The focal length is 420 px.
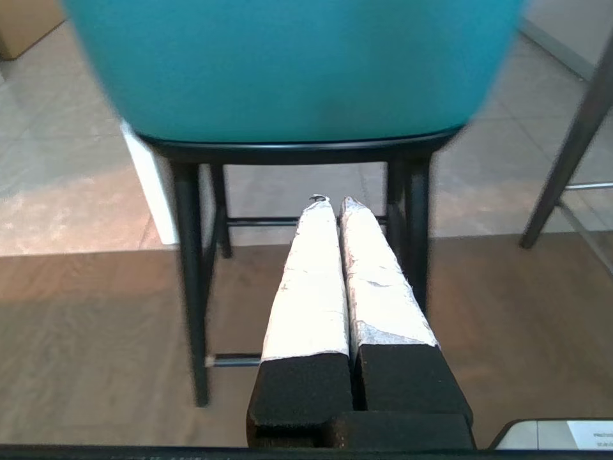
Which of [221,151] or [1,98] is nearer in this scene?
[221,151]

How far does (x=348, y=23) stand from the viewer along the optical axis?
0.29 meters

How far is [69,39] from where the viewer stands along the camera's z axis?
7.751 ft

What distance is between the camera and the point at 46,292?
3.242 feet

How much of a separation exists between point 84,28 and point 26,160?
1382mm

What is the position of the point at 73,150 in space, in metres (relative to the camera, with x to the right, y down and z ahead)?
(-0.838, -0.285, 1.469)

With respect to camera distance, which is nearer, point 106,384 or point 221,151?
point 221,151

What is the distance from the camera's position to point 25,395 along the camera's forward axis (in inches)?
31.56

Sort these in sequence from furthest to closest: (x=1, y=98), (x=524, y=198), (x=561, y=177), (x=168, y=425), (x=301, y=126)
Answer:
(x=1, y=98) > (x=524, y=198) > (x=561, y=177) > (x=168, y=425) > (x=301, y=126)

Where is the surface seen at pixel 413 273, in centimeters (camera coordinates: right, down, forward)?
(14.6, 5.9, 56.7)

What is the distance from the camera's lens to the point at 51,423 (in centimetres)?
76.2

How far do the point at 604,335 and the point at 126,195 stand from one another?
1293 millimetres

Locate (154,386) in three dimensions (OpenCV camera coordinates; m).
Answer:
(-0.302, 0.312, 0.812)

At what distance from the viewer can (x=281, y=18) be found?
28.4cm

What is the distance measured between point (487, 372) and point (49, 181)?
4.506ft

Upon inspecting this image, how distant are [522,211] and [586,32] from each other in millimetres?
1014

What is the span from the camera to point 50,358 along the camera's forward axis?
2.822 feet

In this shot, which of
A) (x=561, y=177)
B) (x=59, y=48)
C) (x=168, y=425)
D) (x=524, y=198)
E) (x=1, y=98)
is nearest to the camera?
(x=168, y=425)

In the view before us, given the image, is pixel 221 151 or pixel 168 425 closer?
pixel 221 151

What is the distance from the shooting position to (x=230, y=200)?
1.23 metres

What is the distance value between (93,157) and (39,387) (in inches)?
34.11

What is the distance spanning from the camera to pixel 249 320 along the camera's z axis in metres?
0.92

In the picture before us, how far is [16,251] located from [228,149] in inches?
39.36
